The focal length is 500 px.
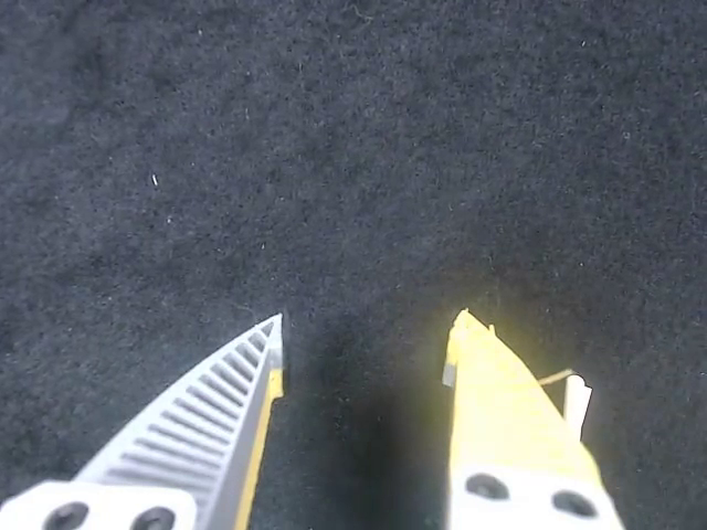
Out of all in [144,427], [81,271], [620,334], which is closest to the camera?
[144,427]

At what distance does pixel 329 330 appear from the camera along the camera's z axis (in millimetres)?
157

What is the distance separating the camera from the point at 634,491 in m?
0.168

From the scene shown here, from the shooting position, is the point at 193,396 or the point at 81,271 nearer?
the point at 193,396

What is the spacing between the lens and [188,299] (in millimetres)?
151

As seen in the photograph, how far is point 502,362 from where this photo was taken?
0.368 feet

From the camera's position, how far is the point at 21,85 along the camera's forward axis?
5.82 inches

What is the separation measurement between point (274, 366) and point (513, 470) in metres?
0.057

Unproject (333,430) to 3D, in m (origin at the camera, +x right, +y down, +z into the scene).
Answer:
(-0.003, 0.053, 0.156)

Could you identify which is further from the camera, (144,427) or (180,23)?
(180,23)

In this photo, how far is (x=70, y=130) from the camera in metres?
0.149

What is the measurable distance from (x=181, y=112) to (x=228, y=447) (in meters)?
0.107

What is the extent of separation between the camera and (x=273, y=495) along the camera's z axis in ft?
0.499

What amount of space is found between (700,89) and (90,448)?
0.773ft

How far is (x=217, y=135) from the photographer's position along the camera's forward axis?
0.155 metres

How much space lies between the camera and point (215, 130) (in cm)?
15.5

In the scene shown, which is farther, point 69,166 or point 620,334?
point 620,334

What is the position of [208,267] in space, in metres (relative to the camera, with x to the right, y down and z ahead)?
(-0.041, 0.003, 0.153)

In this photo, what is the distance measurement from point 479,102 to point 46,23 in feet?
0.448

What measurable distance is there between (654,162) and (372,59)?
10.5 centimetres

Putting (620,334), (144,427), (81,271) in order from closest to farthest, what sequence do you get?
(144,427), (81,271), (620,334)

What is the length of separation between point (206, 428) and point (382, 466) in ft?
0.277

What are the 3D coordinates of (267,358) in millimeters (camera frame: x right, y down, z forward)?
(-17, 22, 113)
